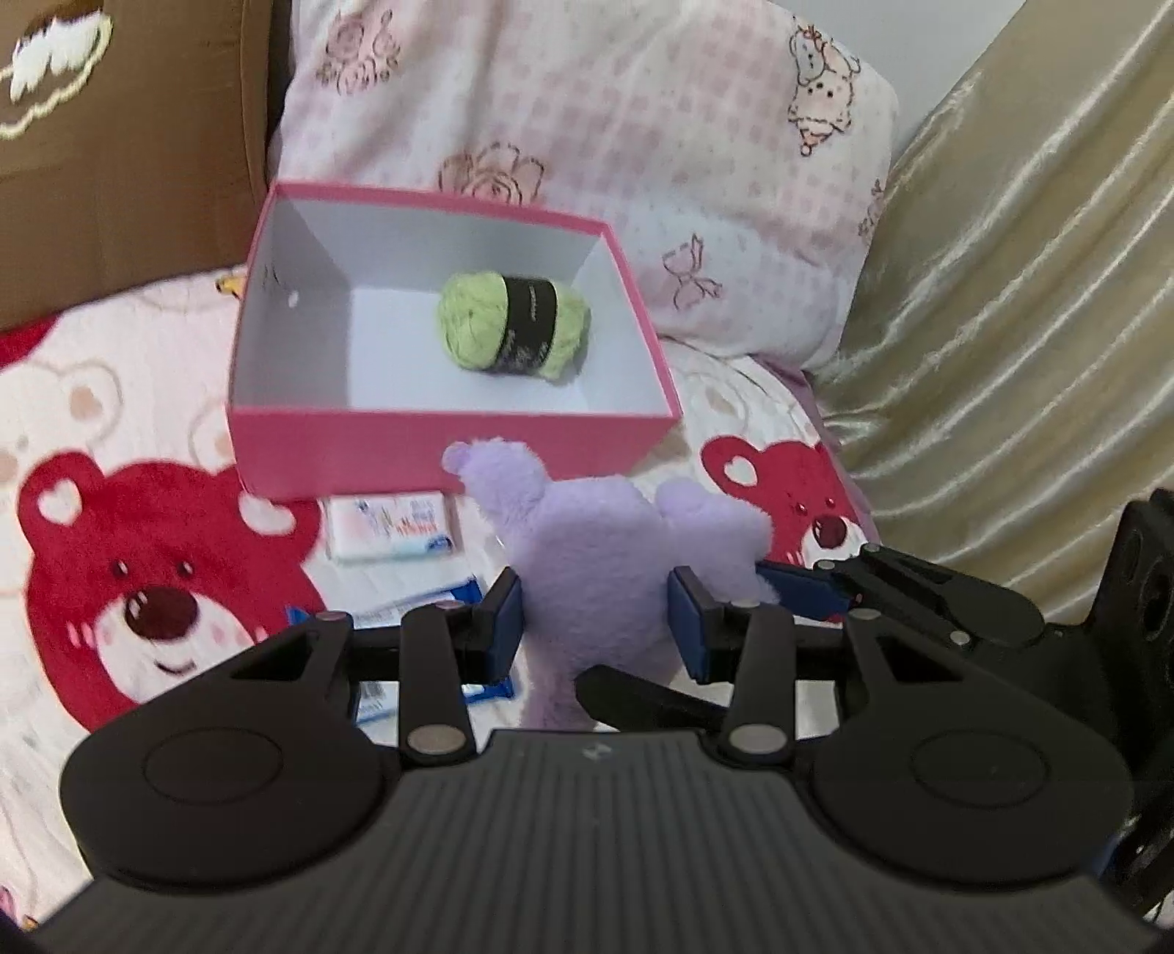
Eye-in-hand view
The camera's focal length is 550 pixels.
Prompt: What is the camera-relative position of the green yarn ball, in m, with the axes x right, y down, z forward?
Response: (-0.060, -0.092, 0.407)

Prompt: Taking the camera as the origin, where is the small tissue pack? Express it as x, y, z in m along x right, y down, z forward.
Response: (-0.133, 0.048, 0.339)

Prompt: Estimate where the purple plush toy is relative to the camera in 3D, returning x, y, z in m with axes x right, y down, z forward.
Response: (0.001, 0.028, 0.143)

